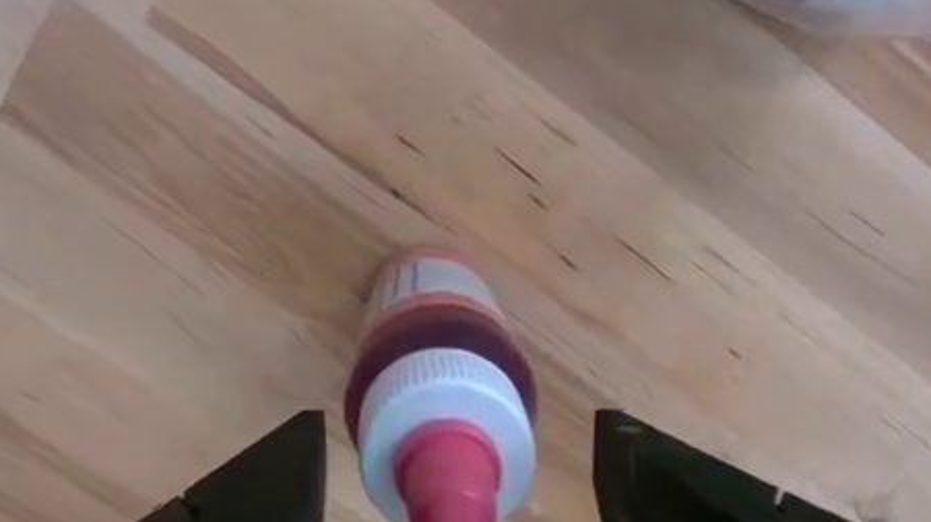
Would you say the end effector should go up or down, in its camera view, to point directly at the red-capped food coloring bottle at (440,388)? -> up
